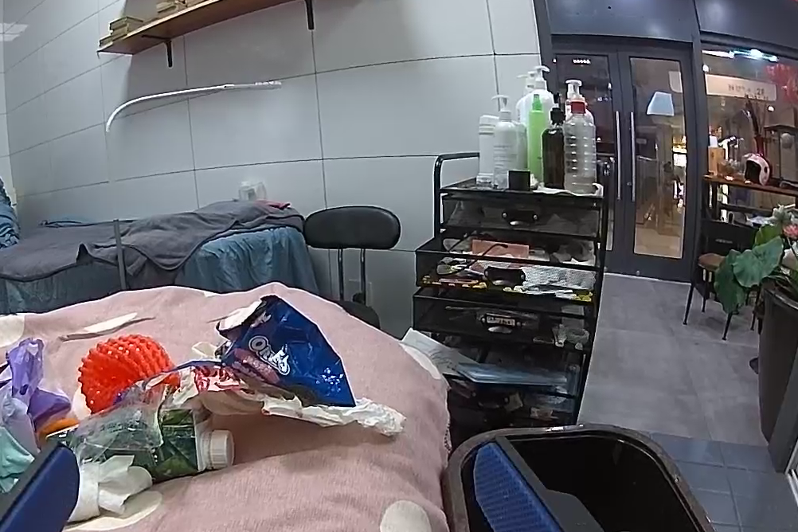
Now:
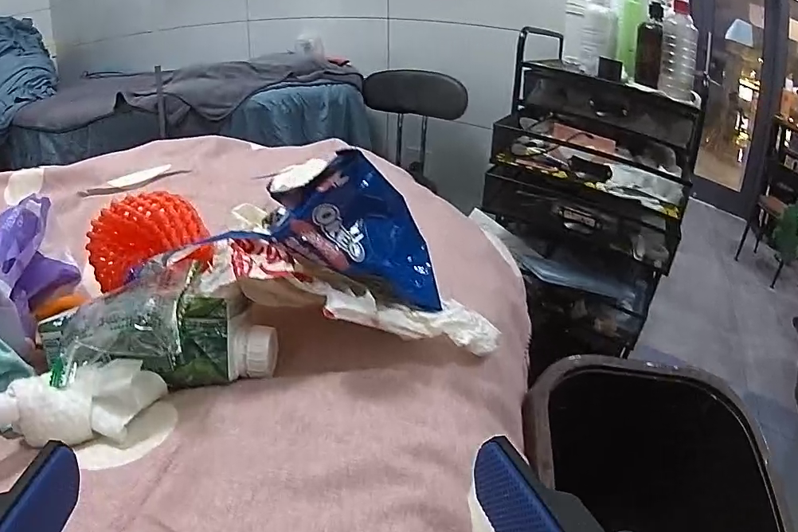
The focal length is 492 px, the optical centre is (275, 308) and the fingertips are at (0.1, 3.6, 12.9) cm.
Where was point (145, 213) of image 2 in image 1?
[124, 352]
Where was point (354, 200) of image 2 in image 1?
[278, 332]
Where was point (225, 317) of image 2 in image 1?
[192, 423]
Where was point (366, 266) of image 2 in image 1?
[292, 378]
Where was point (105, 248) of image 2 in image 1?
[93, 380]
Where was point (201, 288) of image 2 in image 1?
[174, 402]
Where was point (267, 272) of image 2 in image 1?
[220, 387]
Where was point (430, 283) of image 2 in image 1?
[344, 387]
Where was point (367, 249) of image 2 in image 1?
[292, 366]
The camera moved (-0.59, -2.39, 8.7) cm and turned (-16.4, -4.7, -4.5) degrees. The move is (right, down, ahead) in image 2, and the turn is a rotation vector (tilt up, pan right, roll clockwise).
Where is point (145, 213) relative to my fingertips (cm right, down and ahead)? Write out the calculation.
Same point in image 1: (124, 352)
Lens distortion: too large to triangulate
Estimated depth ≈ 29.5 cm
Right of the camera ≈ -8.1 cm
Down from the camera ≈ -6.0 cm
Offset = (right, down, depth) - fingertips = (-8.1, -6.0, 29.5) - (0.1, 3.6, 12.9) = (-8.2, -9.6, 16.6) cm
Is that point where the fingertips would close? no
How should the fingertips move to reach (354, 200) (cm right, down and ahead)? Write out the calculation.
Same point in image 1: (278, 332)
Lens distortion: small
Without the rotation = (278, 332) rotated by (16.4, 4.7, 4.5) degrees = (323, 191)
Disparity in x = 323 - 354 = -31 px
Pixels from centre = 323 - 275 = 48 px
Depth = (focal length · move right - pixels from centre · move ahead) / disparity = (492 · (-0.59) - 48 · 8.7) / (-31) = (-290.28 - 417.6) / (-31) = -707.88 / (-31) = 22.8 cm
Right of the camera ≈ 3.8 cm
Down from the camera ≈ -5.1 cm
Offset = (right, down, depth) - fingertips = (3.8, -5.1, 22.8) - (0.1, 3.6, 12.9) = (3.7, -8.7, 9.9) cm
Is that point where the fingertips would close? no
